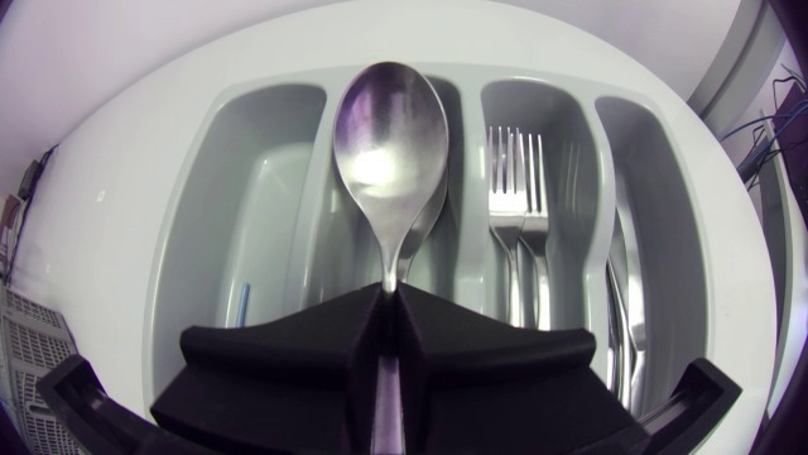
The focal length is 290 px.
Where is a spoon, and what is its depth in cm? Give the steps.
Position in the image: (392, 130)
Edge pixels: (341, 178), (441, 178)
Size in the image = 441 - 341 = 100 px
Physical size ~ 3.6 cm
Depth = focal length * physical size / size in the image = 290 * 3.6 / 100 = 10.4 cm
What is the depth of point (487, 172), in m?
0.114
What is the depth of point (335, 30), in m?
0.264
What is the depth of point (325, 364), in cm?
3.8
